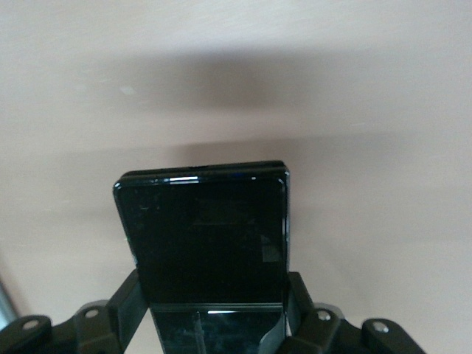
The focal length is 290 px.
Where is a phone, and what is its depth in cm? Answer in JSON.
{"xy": [205, 226], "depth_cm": 12.1}
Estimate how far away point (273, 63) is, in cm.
15.5
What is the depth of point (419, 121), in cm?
16.5
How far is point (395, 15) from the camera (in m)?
0.142
